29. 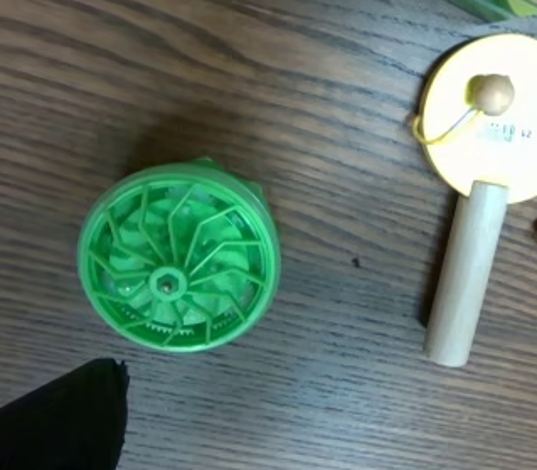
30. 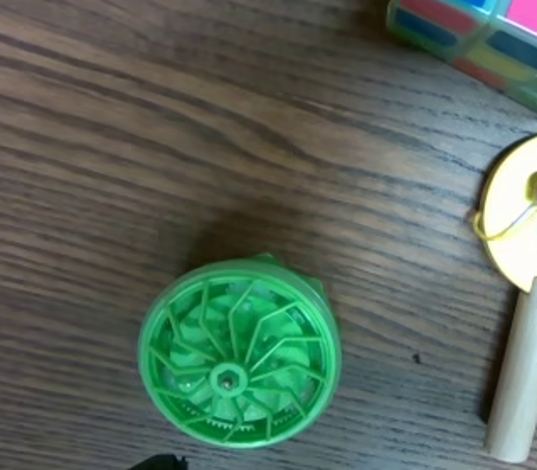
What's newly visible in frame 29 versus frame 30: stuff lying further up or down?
Down.
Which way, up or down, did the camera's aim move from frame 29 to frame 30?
Up.
